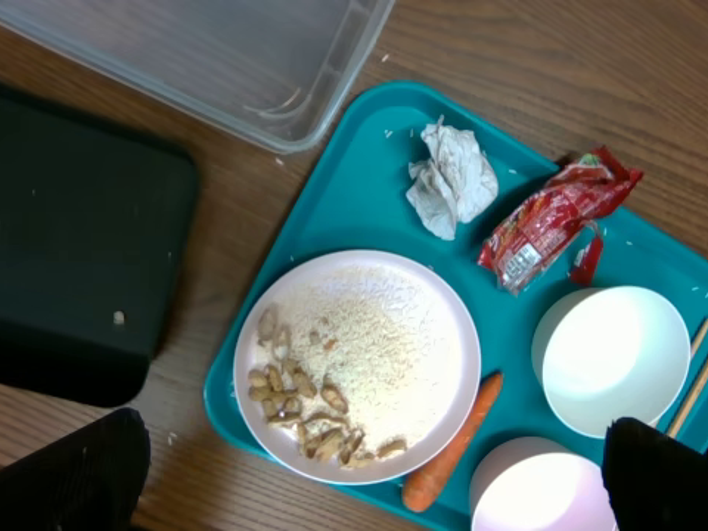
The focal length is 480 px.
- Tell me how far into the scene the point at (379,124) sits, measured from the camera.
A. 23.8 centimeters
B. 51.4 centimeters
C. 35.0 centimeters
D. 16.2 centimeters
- C
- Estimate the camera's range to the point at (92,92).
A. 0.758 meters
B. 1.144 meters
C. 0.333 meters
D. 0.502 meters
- C
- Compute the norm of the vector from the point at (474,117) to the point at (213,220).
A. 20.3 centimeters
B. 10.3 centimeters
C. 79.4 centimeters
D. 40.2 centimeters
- A
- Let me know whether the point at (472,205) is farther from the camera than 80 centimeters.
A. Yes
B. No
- B
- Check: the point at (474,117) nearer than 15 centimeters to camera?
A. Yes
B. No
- B
